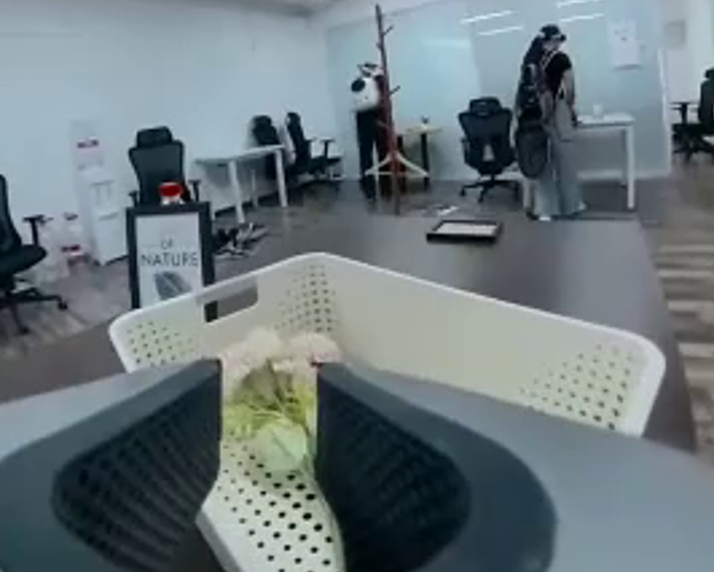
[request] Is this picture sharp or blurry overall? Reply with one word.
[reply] Blurry
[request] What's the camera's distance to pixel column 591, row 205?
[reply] 3.53 m.
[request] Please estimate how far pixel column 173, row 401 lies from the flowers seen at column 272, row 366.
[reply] 0.33 m.
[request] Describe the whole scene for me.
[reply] A dark gripper reaches over a white perforated container on a dark table, with pale flowers visible between its jaws. Two framed items are also on or near the table. Behind it is an office-like room with black swivel chairs, white desks, a coat stand and people standing near the far wall.
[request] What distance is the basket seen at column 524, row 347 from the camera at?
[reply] 0.32 m.
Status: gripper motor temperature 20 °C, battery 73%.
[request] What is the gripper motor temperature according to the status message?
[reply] 20 °C
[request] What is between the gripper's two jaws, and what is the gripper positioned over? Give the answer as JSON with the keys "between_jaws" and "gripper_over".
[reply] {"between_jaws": "flowers", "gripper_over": "white basket"}
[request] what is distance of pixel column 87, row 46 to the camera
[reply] 2.72 m.
